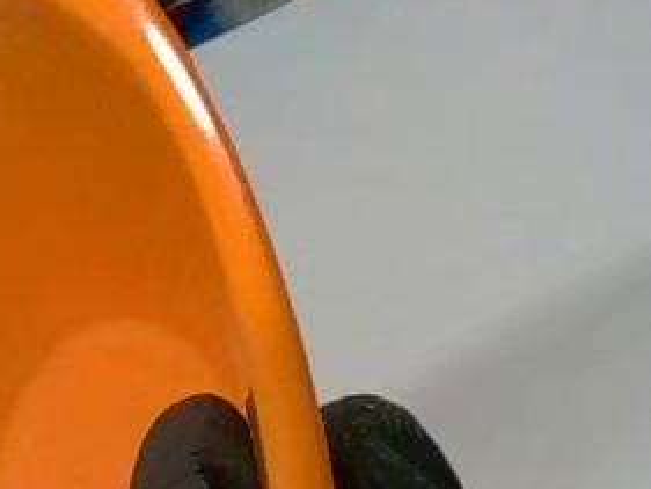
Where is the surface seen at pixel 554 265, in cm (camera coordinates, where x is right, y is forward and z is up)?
(6.7, 28.7, -0.7)

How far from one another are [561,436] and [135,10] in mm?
186

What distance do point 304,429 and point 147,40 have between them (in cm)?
3.5

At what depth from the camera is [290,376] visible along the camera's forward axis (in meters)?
0.069

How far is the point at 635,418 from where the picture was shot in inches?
9.13

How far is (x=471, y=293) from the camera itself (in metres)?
0.298

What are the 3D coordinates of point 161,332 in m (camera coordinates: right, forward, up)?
(-0.024, 0.134, -0.013)

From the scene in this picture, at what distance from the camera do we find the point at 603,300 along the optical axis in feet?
0.875

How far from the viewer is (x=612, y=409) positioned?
23.7 centimetres

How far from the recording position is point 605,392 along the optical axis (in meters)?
0.242

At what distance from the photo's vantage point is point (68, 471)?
156mm

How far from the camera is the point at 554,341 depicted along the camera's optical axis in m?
0.264

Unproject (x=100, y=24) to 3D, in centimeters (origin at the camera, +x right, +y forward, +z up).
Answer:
(-2.0, 8.4, 1.9)

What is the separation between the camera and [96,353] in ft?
0.489
